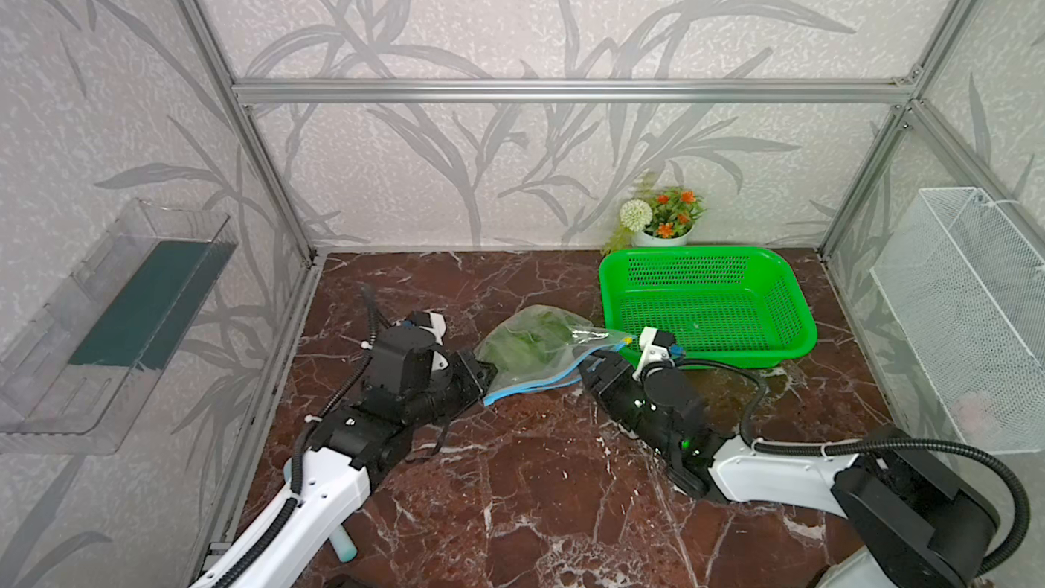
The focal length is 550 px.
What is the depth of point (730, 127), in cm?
104.7
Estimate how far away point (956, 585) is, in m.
0.433
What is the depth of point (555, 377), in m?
0.796
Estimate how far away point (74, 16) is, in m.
0.665
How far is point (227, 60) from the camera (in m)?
0.917
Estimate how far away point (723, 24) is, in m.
0.901
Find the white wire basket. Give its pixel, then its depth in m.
(988, 357), 0.808 m
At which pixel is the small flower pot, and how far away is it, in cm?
(668, 218), 109.1 cm
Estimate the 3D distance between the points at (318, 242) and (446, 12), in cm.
61.4
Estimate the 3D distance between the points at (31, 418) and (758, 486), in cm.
80.8
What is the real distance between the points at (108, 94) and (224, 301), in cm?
37.9
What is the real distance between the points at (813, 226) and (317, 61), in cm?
106.3
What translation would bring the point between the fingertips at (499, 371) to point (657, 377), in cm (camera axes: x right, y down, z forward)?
20.5, -0.6, -10.7
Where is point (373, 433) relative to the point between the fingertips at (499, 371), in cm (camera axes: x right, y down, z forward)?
-10.9, 3.2, -23.3
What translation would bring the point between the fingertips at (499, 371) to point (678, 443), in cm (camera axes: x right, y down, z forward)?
22.9, 7.4, -11.7
